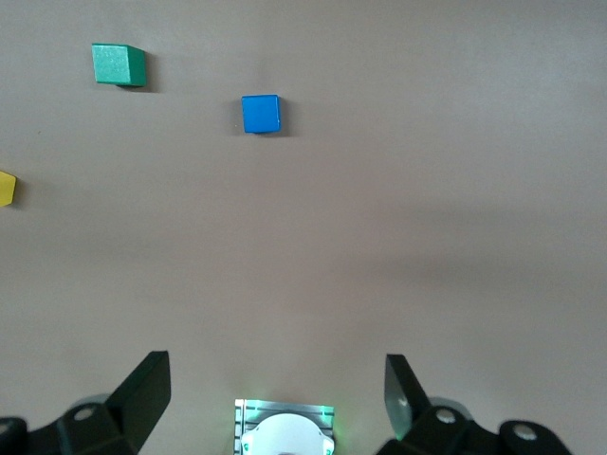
Is the blue cube located at (260, 108) wider than a width of 3 cm?
Yes.
Going by the photo, to move the blue cube located at (260, 108) to where the green cube located at (119, 63) is, would you go right or left?
Left.
